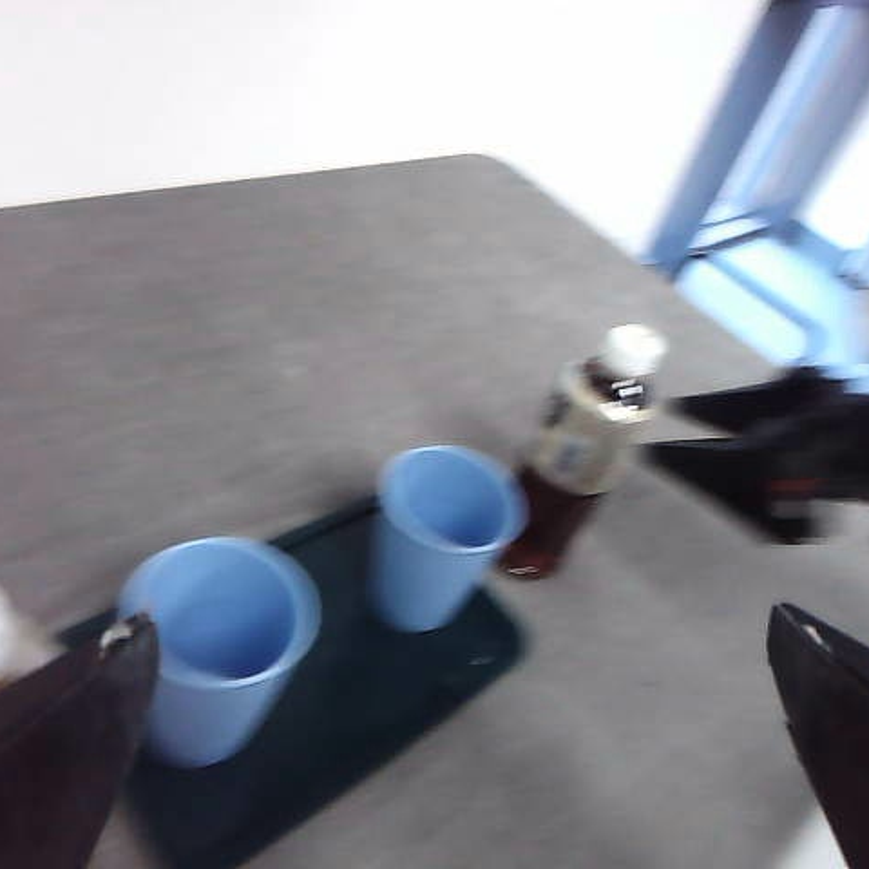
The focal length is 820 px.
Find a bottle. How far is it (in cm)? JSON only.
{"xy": [600, 411], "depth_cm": 52.5}
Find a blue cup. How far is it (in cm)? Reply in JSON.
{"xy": [449, 502], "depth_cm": 55.4}
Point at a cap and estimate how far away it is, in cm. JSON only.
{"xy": [636, 348], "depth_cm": 51.5}
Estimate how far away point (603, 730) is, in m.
0.558
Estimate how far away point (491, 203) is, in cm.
109.4
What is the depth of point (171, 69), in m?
0.771
